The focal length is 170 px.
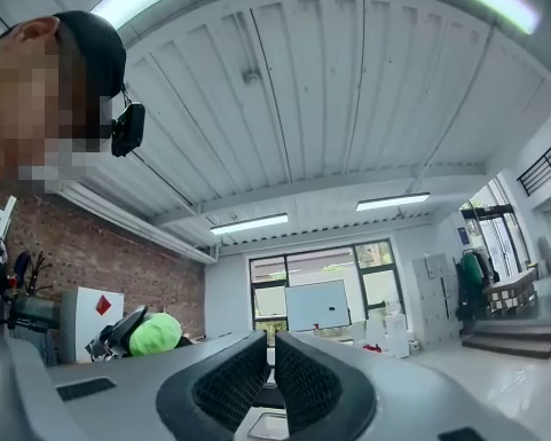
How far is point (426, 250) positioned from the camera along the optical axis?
10.813ft

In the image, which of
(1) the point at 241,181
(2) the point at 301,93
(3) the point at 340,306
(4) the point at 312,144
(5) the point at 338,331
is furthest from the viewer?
(5) the point at 338,331

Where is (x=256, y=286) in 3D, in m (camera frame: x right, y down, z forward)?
(-0.471, 1.613, 3.971)

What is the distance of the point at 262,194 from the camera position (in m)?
2.31

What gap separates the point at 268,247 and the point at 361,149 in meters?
2.81

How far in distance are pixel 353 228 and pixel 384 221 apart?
785mm

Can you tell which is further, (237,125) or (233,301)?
(233,301)

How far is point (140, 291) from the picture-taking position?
2.07 metres

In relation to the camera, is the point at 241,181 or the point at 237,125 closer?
the point at 237,125

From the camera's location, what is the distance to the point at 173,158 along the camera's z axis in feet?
5.59

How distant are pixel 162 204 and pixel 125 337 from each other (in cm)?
269.2

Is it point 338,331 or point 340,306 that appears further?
point 338,331

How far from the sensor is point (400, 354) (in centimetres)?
219.8

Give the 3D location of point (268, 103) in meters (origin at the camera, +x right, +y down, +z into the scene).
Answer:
(-0.049, -0.999, 1.366)

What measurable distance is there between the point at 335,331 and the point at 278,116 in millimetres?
4033

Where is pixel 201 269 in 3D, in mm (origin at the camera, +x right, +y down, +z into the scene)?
(-1853, 1193, 3937)

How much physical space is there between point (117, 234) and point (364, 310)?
15.896 feet

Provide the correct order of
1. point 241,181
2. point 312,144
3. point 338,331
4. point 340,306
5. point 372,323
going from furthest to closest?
point 338,331 > point 340,306 > point 241,181 > point 312,144 > point 372,323

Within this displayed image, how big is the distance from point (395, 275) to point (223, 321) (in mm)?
4175

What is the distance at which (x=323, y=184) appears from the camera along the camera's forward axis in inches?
86.98

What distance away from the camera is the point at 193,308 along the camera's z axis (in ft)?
10.52

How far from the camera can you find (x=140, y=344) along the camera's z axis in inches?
7.28

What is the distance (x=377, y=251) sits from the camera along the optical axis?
150.42 inches
